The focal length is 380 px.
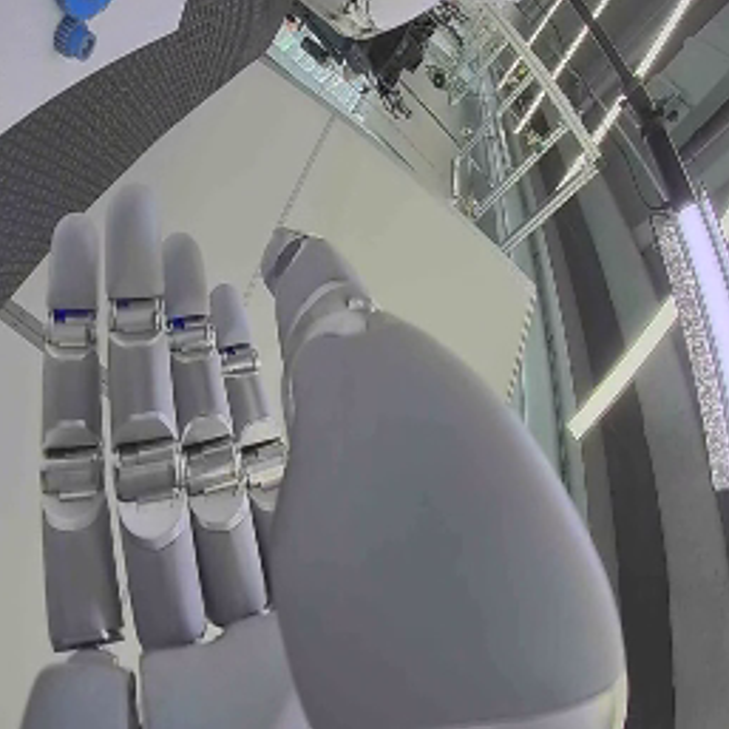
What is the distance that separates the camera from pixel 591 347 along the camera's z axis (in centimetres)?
215.5

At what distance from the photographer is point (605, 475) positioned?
1881 mm

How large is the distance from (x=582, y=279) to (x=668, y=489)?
1258 millimetres

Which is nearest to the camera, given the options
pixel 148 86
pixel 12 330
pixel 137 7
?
pixel 137 7

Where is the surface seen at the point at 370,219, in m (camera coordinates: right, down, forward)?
(0.019, -0.341, 1.096)

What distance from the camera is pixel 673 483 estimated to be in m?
1.512

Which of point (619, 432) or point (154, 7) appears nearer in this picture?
point (154, 7)

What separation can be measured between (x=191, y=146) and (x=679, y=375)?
233.4 cm

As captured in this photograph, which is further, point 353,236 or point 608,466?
point 608,466

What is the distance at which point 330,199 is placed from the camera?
42.38 inches

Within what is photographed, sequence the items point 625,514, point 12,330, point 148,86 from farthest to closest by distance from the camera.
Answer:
1. point 625,514
2. point 12,330
3. point 148,86

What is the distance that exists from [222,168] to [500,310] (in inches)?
37.23

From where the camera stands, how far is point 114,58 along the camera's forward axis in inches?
8.28

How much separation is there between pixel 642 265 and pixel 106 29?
8.609 feet

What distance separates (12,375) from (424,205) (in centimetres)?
124.2

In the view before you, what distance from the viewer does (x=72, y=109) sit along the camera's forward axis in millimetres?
195

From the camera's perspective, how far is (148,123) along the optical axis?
33.0 centimetres

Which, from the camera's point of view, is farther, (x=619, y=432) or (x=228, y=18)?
(x=619, y=432)

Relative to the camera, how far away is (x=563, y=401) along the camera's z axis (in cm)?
205.0

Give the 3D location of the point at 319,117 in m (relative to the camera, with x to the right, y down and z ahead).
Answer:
(-0.130, -0.603, 1.067)

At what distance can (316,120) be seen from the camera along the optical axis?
1066mm

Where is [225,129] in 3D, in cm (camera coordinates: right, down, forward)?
(-39.7, -55.5, 98.9)

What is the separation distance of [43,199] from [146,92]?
0.442 ft
